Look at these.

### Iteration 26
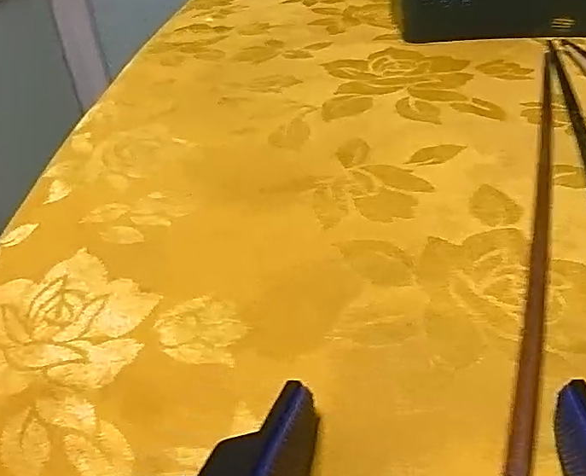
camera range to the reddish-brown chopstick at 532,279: 14.5 centimeters

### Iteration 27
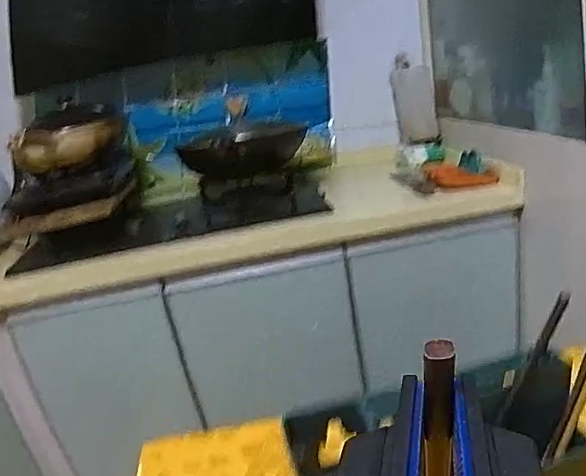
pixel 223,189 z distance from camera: 127.5 centimeters
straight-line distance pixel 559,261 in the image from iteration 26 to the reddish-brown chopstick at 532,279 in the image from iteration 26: 1.3 centimeters
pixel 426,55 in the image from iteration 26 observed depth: 28.4 centimeters

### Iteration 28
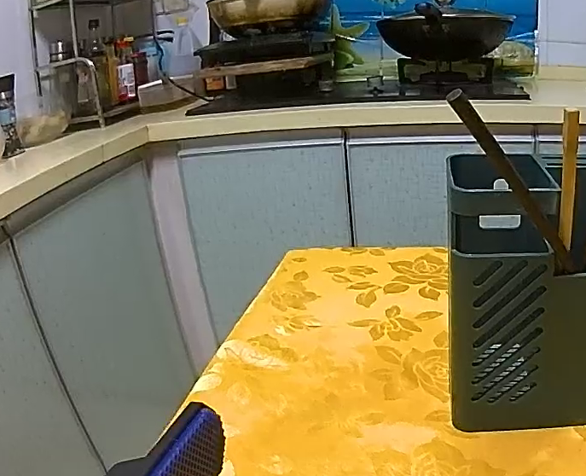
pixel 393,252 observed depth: 58.5 centimeters

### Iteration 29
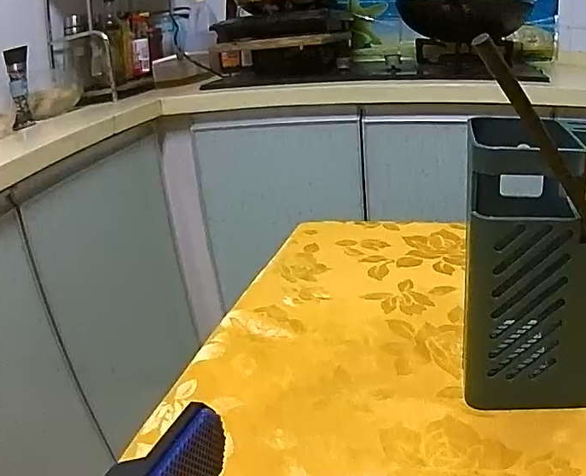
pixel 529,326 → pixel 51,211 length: 75.7 centimeters
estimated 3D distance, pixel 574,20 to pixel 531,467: 139.1 centimeters
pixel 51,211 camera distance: 79.6 centimeters
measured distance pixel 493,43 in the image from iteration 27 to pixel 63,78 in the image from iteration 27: 107.5 centimeters
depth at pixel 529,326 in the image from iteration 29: 26.0 centimeters
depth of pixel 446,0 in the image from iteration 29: 93.9 centimeters
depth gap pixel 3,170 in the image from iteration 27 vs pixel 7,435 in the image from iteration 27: 41.1 centimeters
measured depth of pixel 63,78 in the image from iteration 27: 125.9 centimeters
